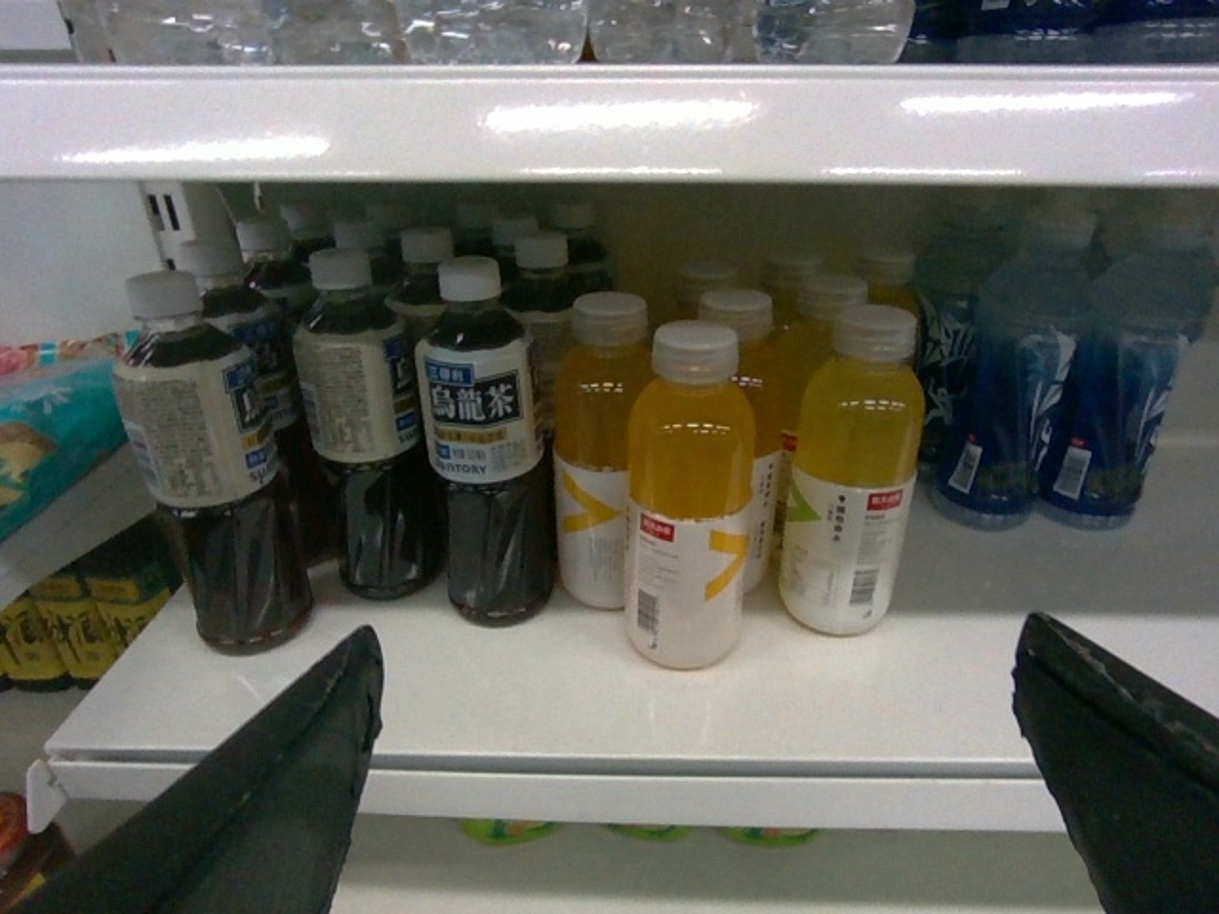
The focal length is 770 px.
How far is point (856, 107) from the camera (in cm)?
22.0
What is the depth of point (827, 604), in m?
0.430
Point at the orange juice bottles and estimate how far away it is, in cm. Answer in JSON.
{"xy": [690, 497], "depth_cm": 36.6}
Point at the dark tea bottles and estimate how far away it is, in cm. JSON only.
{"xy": [484, 465], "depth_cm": 39.7}
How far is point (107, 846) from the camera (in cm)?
6.5
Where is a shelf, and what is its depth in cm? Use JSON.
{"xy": [610, 119], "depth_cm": 22.2}
